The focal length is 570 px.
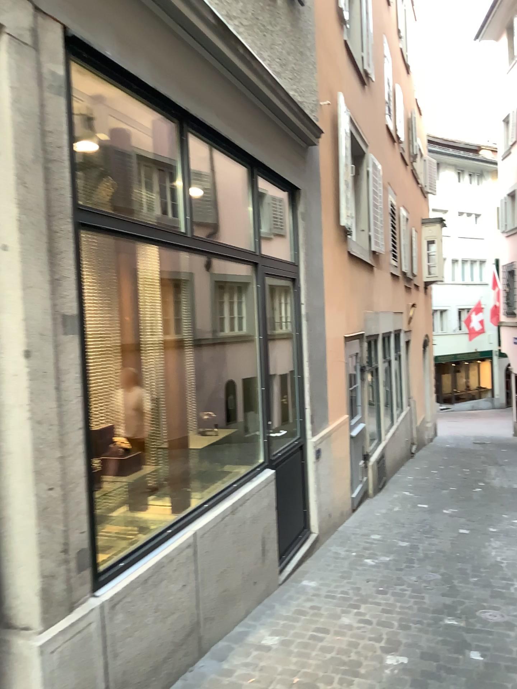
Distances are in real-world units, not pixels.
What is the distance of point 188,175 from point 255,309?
128 centimetres

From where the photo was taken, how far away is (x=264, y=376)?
4.24 meters

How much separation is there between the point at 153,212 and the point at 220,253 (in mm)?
673

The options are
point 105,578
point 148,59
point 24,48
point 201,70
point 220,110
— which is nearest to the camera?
point 24,48

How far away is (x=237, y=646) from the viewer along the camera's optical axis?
3131mm

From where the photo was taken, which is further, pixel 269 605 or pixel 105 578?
pixel 269 605

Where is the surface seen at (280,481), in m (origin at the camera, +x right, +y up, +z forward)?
(0.16, -1.08, 4.43)

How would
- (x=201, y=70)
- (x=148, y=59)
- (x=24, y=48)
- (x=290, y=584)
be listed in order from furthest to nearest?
(x=290, y=584)
(x=201, y=70)
(x=148, y=59)
(x=24, y=48)

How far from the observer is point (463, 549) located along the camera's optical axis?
4902mm

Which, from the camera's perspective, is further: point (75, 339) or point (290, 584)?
point (290, 584)

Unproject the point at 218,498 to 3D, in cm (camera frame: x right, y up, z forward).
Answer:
(-25, -93, 341)

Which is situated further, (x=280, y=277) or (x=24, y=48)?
(x=280, y=277)

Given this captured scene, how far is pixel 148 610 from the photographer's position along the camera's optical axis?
2.57m

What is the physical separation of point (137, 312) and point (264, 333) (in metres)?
1.00

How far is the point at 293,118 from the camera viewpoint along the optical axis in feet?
15.3

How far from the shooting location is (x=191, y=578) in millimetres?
2971

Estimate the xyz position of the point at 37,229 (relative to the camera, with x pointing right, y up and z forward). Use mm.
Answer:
(-790, 405, 2041)

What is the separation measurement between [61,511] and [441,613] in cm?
266

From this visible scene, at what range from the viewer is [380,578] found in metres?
4.22

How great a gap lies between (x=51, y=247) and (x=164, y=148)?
3.87 ft

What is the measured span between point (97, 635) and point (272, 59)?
403cm

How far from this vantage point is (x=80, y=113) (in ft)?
8.72

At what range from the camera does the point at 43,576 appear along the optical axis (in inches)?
79.6
